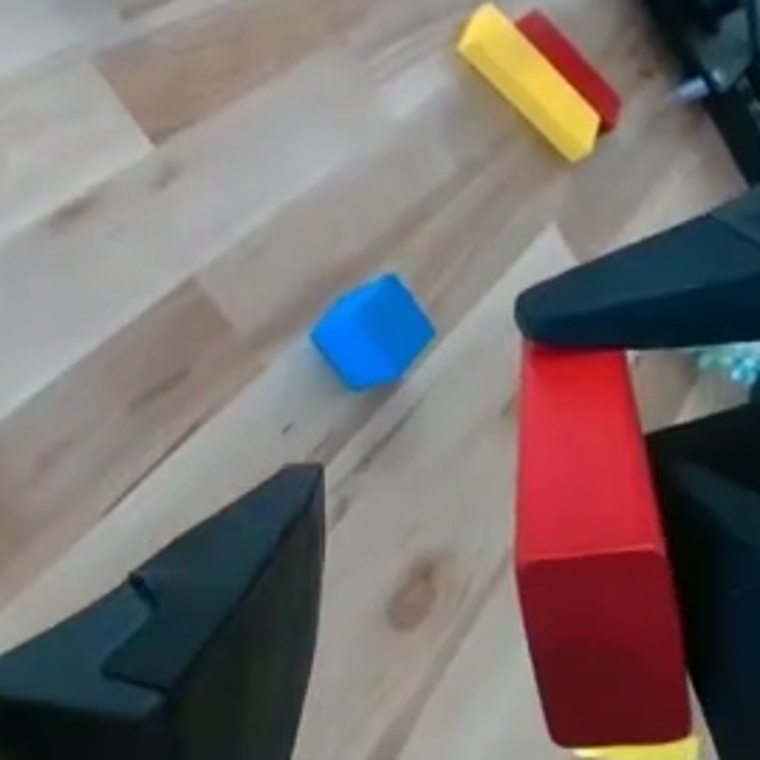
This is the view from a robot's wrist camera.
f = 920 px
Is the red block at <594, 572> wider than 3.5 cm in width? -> no
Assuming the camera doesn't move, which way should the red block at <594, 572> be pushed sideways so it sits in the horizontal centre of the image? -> left
